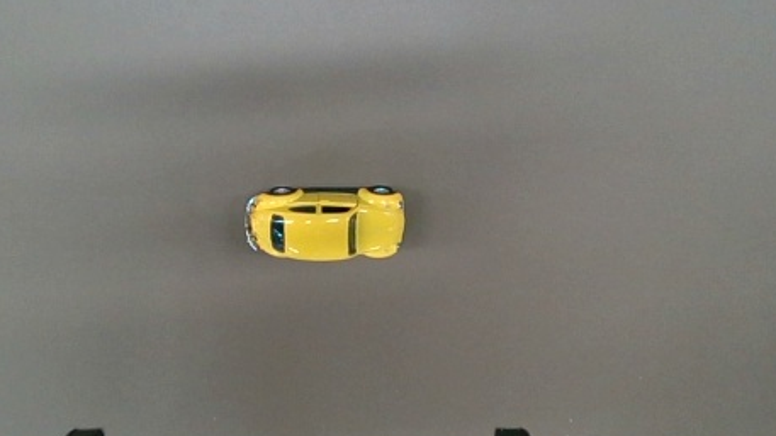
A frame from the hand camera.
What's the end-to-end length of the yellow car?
4.2 inches
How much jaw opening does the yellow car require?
2.0 inches
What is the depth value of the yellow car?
16.9 inches
